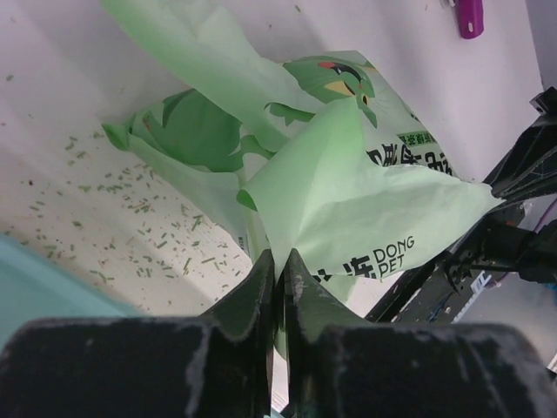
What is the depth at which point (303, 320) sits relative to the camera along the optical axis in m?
0.072

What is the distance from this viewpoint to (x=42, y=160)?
0.847 ft

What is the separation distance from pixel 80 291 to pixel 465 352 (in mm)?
323

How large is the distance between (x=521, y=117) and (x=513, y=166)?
356 mm

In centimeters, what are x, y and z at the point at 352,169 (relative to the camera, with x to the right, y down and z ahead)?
(3.5, -2.0, 17.4)

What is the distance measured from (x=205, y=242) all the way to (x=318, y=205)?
198 millimetres

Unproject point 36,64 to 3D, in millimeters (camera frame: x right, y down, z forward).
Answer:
(-181, -105, 246)

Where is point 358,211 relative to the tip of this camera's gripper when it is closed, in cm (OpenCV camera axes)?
(4.2, -1.8, 3.0)

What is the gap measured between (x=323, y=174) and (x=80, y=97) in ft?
0.715

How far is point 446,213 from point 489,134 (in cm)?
39.1

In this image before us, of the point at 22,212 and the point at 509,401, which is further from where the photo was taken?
the point at 22,212

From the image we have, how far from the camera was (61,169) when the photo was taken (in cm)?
26.5

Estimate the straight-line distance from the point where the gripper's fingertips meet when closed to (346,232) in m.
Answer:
0.043

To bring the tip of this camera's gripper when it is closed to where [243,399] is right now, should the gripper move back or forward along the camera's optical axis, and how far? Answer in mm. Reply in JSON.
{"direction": "back", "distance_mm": 99}

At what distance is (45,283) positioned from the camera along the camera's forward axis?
0.896ft

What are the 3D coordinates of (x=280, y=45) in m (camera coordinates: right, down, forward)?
(-0.003, -0.159, 0.330)

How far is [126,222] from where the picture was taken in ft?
0.969

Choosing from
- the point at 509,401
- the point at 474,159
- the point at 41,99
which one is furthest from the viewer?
the point at 474,159

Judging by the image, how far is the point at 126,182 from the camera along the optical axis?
0.289 metres

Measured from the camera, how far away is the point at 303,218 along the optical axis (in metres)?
0.149

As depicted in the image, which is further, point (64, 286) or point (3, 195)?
point (64, 286)

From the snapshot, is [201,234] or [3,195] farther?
[201,234]

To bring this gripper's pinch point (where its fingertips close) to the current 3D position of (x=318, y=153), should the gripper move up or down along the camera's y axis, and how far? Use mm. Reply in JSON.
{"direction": "up", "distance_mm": 43}

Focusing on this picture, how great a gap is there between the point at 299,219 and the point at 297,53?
0.827 feet

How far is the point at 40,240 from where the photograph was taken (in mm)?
268

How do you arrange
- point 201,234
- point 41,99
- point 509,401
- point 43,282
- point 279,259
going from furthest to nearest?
1. point 201,234
2. point 43,282
3. point 41,99
4. point 279,259
5. point 509,401

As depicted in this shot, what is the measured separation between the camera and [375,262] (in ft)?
0.591
